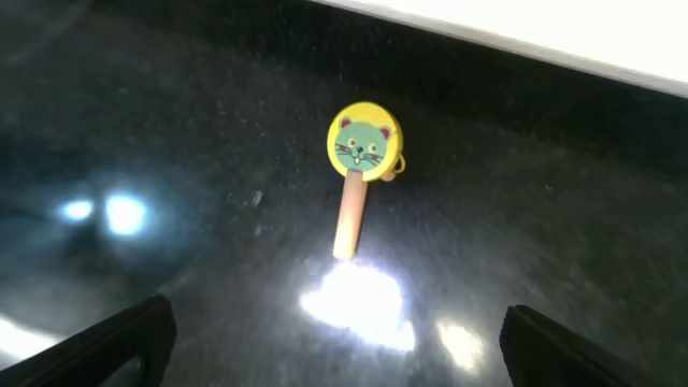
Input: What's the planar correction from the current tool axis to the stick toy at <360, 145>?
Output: 0.008 m right / 0.000 m up
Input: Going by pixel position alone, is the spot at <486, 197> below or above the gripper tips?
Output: above
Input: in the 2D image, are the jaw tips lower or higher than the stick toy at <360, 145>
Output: lower
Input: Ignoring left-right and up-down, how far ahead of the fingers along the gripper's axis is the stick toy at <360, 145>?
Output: 0.129 m
